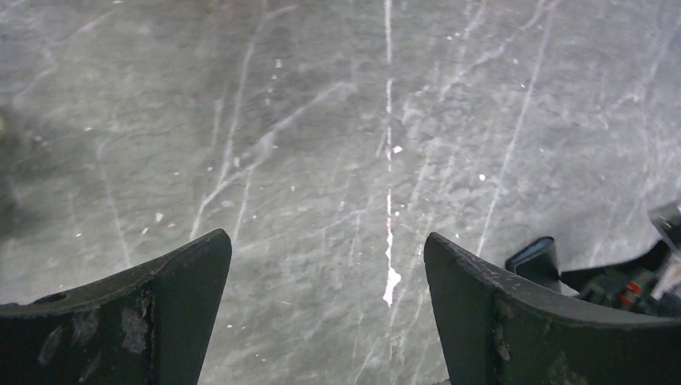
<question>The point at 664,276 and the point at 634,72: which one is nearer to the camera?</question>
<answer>the point at 664,276</answer>
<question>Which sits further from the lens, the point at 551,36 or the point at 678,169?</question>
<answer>the point at 678,169</answer>
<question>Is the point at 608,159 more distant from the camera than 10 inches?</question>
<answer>yep</answer>
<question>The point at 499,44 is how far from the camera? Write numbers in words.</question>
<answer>fourteen inches</answer>
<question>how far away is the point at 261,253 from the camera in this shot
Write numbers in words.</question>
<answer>eleven inches</answer>
